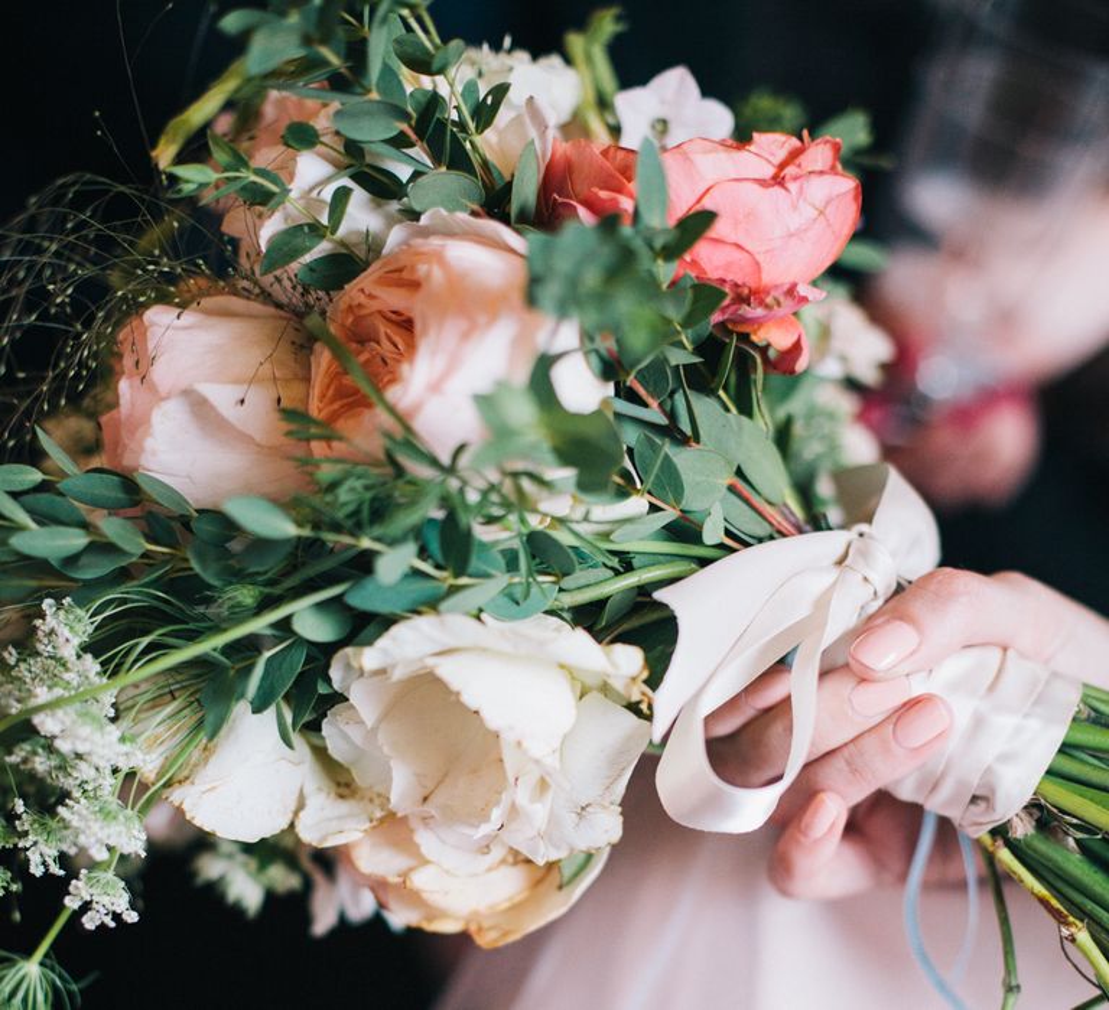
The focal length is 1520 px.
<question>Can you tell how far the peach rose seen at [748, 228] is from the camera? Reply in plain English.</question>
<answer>Measured from the camera, the peach rose seen at [748, 228] is 13.0 in away.</answer>
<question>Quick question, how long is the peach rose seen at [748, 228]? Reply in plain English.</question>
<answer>Judging from the image, the peach rose seen at [748, 228] is about 2.6 in long.</answer>
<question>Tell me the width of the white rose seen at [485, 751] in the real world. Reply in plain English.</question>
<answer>In reality, the white rose seen at [485, 751] is 2.6 in wide.</answer>
